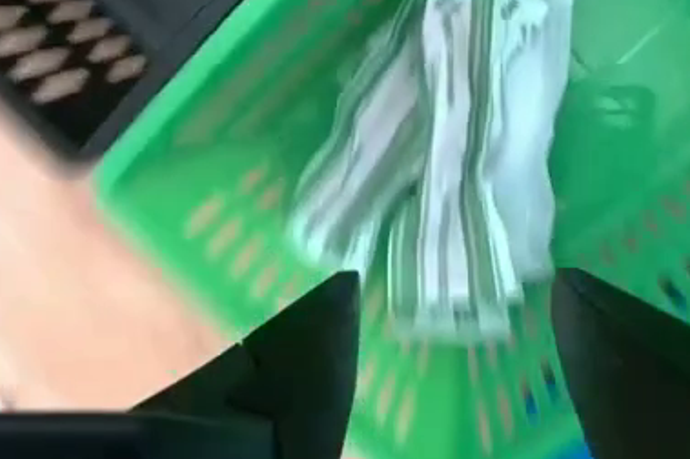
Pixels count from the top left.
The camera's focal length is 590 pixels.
What's the horizontal offset of the bin at (687,77) from the tool tip in this view? Answer in millimeters. Answer in a sentence.
=> The left-right offset of the bin at (687,77) with respect to the end effector is 65 mm to the right.
What advance is still needed to bring the fingertips level with the bin at (687,77)? Answer in millimeters. Answer in a sentence.
=> The along-axis distance from the fingertips to the bin at (687,77) works out to 60 mm.
Looking down the gripper's axis, how far ahead of the tips is the green-white strip wrapper at (448,172)? Answer in millimeters. Answer in a sentence.
=> Only counting the approach direction, the green-white strip wrapper at (448,172) is forward of the fingertip plane by 36 mm.
